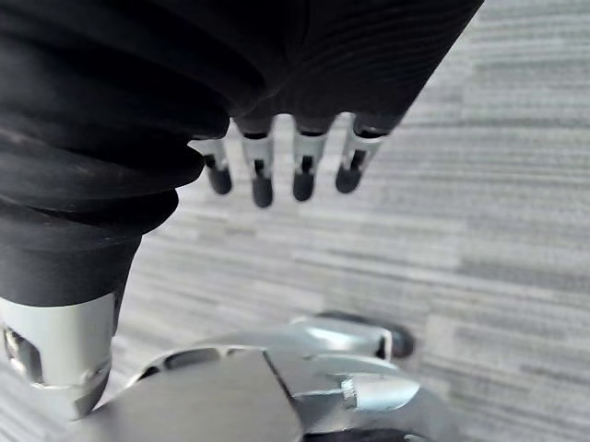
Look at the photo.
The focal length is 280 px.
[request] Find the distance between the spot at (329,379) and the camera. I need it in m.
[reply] 0.196 meters
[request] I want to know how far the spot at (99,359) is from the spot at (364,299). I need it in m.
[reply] 0.484 meters
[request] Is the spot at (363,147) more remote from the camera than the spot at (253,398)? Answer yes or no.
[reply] No
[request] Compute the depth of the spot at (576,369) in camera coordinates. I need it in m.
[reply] 0.417 meters
